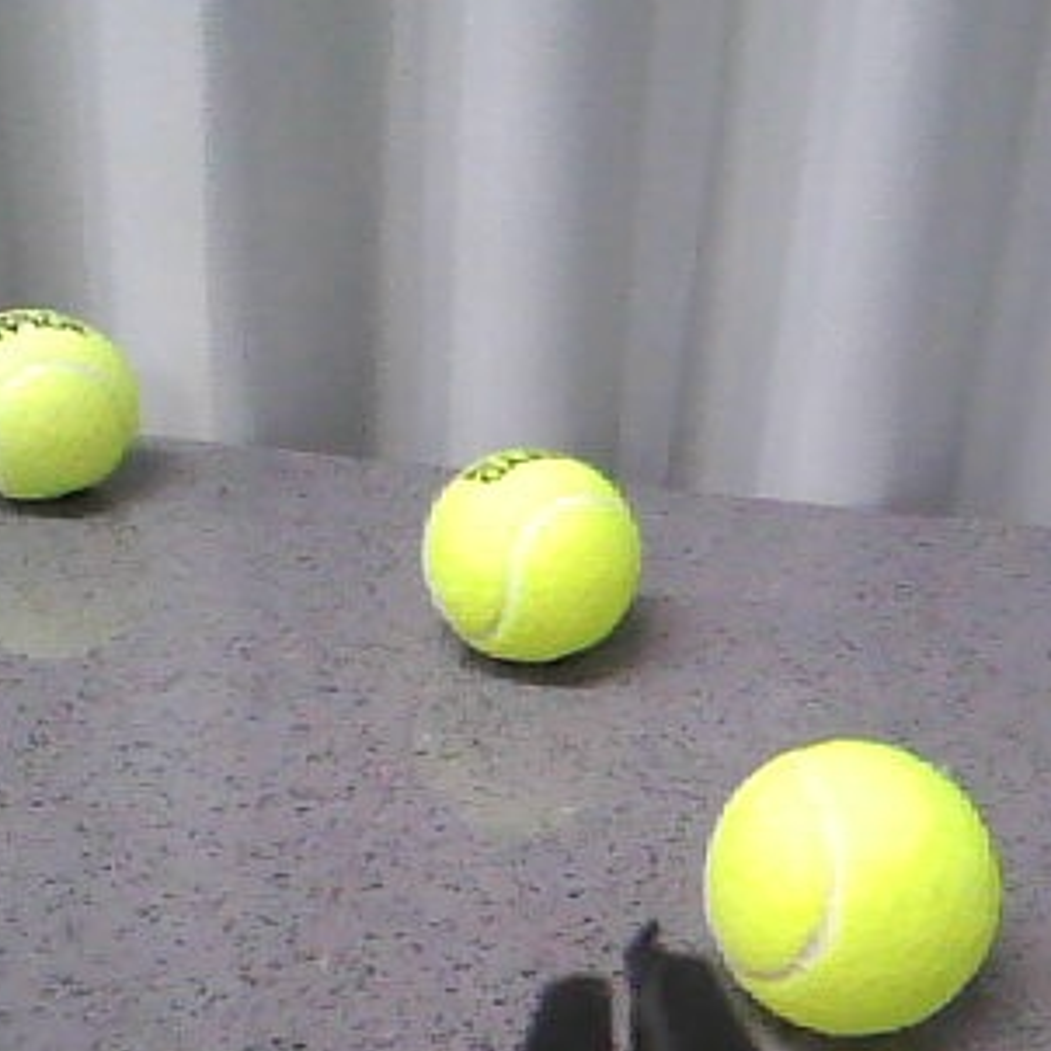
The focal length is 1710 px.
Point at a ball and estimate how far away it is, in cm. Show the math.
Location: (847, 857)
Opposite edges: (745, 782), (954, 991)
Span in pixels = √((954 - 745)² + (991 - 782)²) = 296 px
Actual span ≈ 6.5 cm
Depth = focal length · actual span / span in pixels = 1710 · 6.5 / 296 = 37.6 cm
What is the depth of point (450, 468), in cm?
70.0
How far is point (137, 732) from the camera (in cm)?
49.1
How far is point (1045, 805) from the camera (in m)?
0.497
